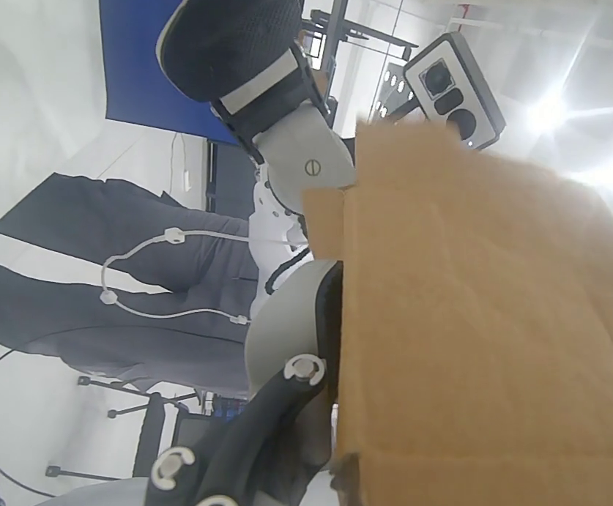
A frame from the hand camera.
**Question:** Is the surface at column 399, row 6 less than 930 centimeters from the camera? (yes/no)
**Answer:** yes

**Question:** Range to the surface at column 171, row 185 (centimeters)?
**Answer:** The surface at column 171, row 185 sits 317.9 centimeters from the camera.

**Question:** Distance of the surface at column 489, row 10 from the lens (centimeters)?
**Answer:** Along the camera's viewing axis, the surface at column 489, row 10 is 609.6 centimeters out.

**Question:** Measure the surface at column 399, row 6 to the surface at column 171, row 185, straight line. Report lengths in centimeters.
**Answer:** Straight-line distance, the surface at column 399, row 6 to the surface at column 171, row 185: 568.7 centimeters.

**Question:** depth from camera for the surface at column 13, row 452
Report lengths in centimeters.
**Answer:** The distance between the lens and the surface at column 13, row 452 is 148.5 centimeters.

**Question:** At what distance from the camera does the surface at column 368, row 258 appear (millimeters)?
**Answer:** The estimated depth of the surface at column 368, row 258 from the camera is 88 millimeters.

